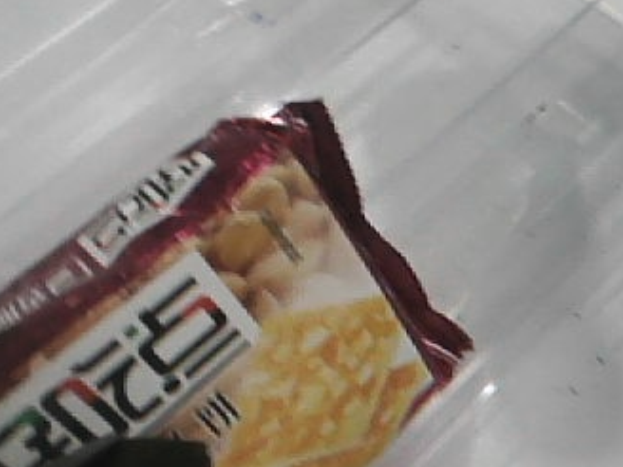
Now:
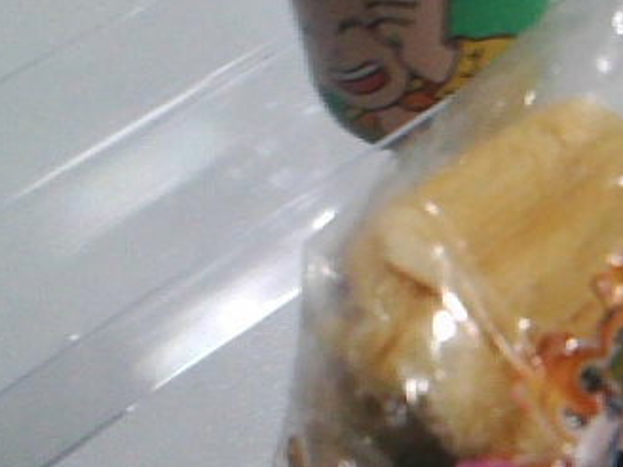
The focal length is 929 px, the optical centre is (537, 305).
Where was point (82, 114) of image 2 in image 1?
out of view
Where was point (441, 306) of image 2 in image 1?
out of view
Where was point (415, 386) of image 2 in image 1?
out of view
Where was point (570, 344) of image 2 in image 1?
out of view
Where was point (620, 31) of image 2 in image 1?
out of view
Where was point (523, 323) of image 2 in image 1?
out of view
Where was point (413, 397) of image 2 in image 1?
out of view
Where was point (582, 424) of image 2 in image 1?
out of view
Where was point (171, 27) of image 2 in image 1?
out of view
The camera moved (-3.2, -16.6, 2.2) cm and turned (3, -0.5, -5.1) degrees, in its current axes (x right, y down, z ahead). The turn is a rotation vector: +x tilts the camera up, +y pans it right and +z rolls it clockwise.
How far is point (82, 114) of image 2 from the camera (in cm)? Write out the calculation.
In image 1: out of view, so can't triangulate
Depth ≈ 49.8 cm
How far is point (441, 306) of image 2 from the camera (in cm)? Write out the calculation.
In image 1: out of view, so can't triangulate
Depth ≈ 10.1 cm
